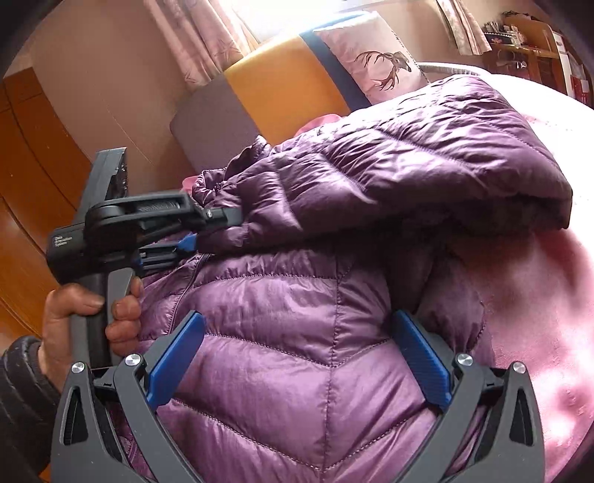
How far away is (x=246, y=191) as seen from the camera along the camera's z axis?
0.207m

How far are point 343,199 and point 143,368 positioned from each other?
129 mm

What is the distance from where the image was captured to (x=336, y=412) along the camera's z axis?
0.076m

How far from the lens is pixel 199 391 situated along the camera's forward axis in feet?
0.325

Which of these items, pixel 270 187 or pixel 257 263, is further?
pixel 270 187

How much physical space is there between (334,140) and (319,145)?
1.6 cm

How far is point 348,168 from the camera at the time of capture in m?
0.147

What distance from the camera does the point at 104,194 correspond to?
0.403ft

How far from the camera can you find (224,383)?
0.099 metres

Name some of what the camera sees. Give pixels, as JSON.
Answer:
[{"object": "sleeve", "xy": [390, 163]}]

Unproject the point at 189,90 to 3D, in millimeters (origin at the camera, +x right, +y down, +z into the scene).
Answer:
(-576, -841, 905)

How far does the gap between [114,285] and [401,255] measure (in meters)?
0.200

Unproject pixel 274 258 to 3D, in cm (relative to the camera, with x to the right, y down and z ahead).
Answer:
(-1.5, 0.7, 15.6)

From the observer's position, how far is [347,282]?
0.396ft

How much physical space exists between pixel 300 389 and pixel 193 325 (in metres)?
0.062

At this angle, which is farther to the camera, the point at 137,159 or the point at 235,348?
the point at 137,159

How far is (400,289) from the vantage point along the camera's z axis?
4.56 inches

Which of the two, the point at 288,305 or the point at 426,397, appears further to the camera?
the point at 288,305
